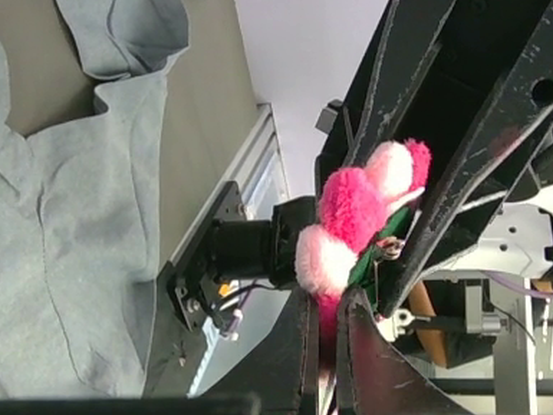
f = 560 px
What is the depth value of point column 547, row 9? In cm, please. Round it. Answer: 16 cm
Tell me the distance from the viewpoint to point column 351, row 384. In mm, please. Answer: 82 mm
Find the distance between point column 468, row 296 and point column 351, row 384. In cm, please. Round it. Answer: 106 cm
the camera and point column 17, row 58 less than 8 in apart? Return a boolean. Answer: false
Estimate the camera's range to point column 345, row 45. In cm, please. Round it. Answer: 75 cm
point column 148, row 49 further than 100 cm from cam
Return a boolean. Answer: false
